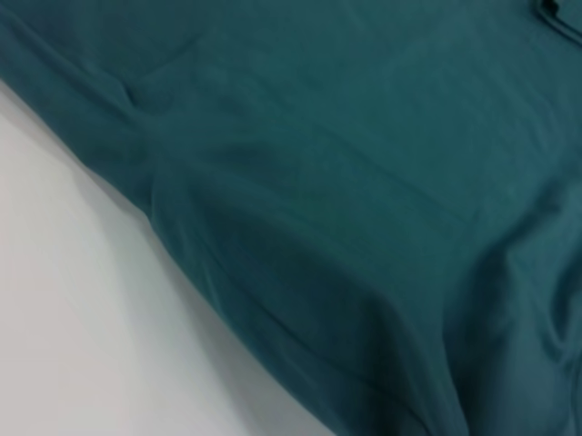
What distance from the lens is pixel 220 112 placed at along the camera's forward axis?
28.7 cm

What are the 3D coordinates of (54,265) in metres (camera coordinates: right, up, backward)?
(-0.100, -0.019, -0.242)

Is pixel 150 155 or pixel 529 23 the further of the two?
pixel 529 23

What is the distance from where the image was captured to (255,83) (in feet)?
1.00

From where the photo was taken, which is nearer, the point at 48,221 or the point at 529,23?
the point at 48,221

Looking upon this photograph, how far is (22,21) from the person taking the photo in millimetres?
275

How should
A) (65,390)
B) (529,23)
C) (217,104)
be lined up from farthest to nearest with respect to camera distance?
1. (529,23)
2. (217,104)
3. (65,390)

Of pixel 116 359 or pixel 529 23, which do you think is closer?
pixel 116 359

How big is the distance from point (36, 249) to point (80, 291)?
0.03 metres

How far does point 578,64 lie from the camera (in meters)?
0.41

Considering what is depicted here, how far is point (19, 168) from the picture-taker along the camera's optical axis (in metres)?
0.26

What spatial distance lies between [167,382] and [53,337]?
5.0 cm

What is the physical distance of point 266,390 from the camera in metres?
0.24

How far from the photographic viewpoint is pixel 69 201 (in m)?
0.26

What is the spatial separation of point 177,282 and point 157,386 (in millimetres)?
47

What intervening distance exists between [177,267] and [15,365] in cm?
7.7

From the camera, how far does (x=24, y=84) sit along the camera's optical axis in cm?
26.5

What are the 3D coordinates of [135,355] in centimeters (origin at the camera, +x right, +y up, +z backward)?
(-6.3, -5.7, -23.6)

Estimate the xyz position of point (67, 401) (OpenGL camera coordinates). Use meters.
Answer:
(-0.085, -0.071, -0.220)

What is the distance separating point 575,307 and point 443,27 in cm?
20.1

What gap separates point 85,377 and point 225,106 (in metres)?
0.15

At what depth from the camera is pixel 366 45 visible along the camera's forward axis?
1.144ft

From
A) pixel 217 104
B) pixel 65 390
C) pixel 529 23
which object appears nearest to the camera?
pixel 65 390
